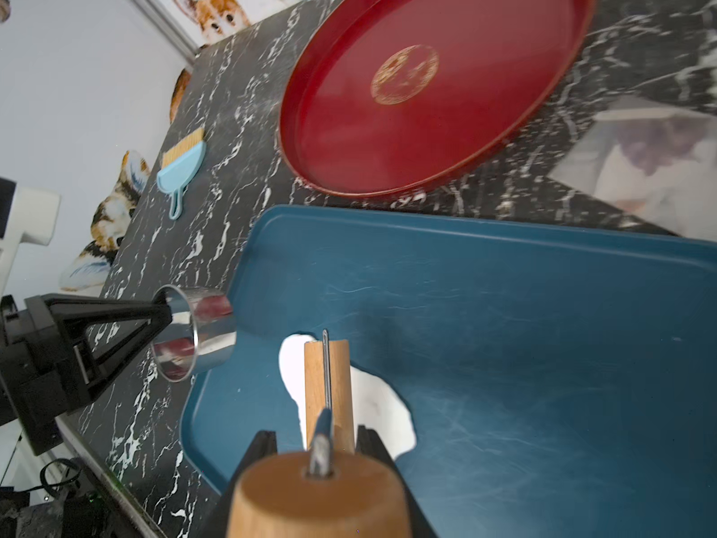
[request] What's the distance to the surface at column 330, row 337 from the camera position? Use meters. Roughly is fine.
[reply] Approximately 0.27 meters.
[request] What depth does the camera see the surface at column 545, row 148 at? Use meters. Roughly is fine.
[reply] Approximately 0.25 meters.
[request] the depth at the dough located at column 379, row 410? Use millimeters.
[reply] Somewhere near 231 millimeters.
